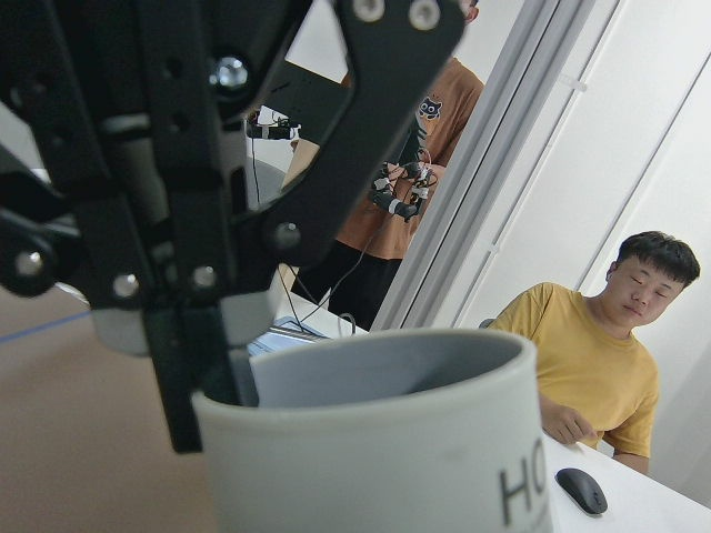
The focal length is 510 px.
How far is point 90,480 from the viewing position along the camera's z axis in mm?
463

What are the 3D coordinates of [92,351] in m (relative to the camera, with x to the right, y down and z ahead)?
(-0.329, 0.108, 0.639)

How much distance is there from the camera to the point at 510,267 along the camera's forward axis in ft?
7.936

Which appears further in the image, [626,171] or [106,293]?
[626,171]

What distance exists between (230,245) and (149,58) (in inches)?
1.52

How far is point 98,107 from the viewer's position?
0.097 meters

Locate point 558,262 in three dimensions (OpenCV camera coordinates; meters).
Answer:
(0.927, -0.010, 2.365)

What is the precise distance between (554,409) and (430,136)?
0.890 m

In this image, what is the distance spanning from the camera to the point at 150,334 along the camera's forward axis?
0.369 ft

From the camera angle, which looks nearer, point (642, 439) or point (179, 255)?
point (179, 255)

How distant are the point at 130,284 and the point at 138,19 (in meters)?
0.052

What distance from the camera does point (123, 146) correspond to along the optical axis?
102 mm

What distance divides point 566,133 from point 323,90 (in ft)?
4.816

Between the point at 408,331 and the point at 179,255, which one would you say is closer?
the point at 179,255

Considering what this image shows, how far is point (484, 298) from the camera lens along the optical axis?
247.3 cm

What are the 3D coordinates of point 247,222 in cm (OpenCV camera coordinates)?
(-2.3, -0.9, 11.0)

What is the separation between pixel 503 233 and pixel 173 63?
7.929ft

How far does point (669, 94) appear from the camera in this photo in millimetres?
2144

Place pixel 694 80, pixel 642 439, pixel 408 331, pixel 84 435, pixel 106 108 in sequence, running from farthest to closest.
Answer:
pixel 694 80, pixel 642 439, pixel 84 435, pixel 408 331, pixel 106 108

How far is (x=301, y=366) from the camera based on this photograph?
6.28 inches

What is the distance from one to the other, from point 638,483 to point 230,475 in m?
1.329

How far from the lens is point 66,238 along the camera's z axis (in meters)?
0.109

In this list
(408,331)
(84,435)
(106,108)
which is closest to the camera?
(106,108)
